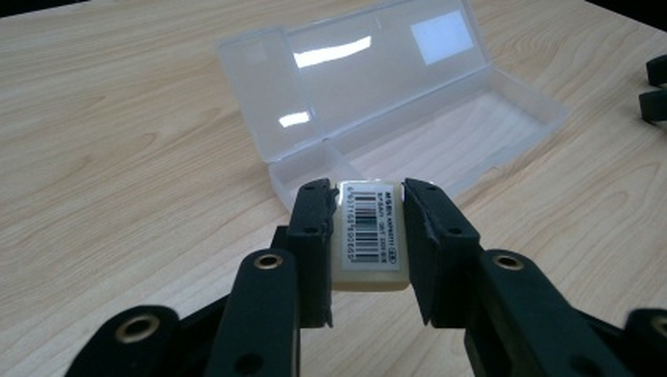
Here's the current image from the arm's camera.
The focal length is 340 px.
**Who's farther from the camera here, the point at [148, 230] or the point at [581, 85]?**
The point at [581, 85].

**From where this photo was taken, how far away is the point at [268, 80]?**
~20 cm.

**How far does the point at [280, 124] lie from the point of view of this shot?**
~20 cm.

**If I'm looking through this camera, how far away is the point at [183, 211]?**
~20 cm.

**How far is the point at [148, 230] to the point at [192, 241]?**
~3 cm.

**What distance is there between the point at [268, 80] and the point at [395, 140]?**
~10 cm.

